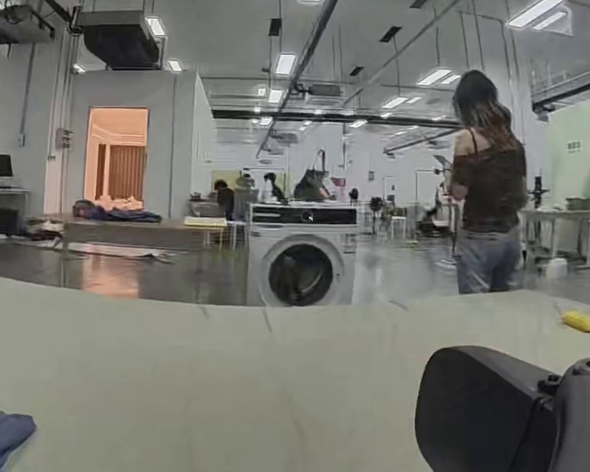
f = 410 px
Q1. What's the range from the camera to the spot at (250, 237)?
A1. Roughly 2.13 m.

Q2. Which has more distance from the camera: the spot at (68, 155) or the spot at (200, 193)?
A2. My answer is the spot at (200, 193).

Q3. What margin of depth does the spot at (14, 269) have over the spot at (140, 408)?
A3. 2.87 m.

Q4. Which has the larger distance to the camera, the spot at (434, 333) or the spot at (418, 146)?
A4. The spot at (418, 146) is further away.

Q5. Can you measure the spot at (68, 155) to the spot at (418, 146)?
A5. Somewhere around 7.24 m.

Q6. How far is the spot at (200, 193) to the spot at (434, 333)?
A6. Close to 6.75 m.

